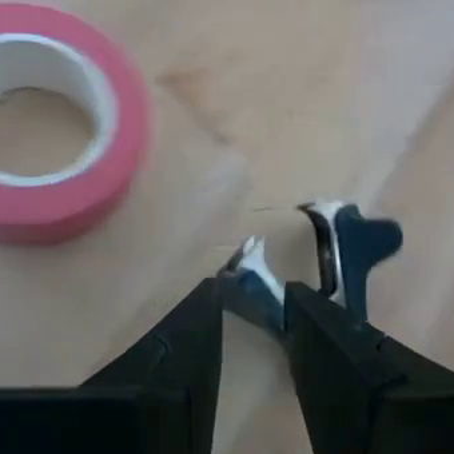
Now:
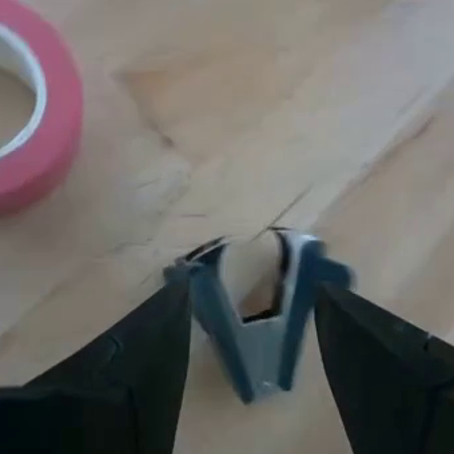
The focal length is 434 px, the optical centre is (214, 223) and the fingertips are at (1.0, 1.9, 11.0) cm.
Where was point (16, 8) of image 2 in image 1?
[76, 26]
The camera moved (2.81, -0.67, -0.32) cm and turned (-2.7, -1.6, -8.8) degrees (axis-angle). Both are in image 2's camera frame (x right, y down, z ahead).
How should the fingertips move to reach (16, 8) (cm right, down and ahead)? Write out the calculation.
Match in image 1: (76, 26)
Lens distortion: small
With the camera's turn undone = (76, 26) rotated by (2.7, 1.6, 8.8) degrees = (120, -16)
Disparity in x = 120 − 16 = 104 px
Pixels from centre = 120 − 214 = -94 px
Depth = (focal length × move right − pixels from centre × move ahead) / disparity = (434 × 2.81 − (-94) × (-0.32)) / 104 = (1219.54 − 30.08) / 104 = 1189.46 / 104 = 11.4 cm
Right of the camera = (x − centre x) × depth / focal length = (16 − 214) × 11.4 / 434 = -5.2 cm
Down from the camera = (y − centre y) × depth / focal length = (8 − 223) × 11.4 / 434 = -5.6 cm
Offset = (right, down, depth) − fingertips = (-5.2, -5.6, 11.4) − (1.0, 1.9, 11.0) = (-6.2, -7.5, 0.4) cm
Would the fingertips close on that exact spot? no
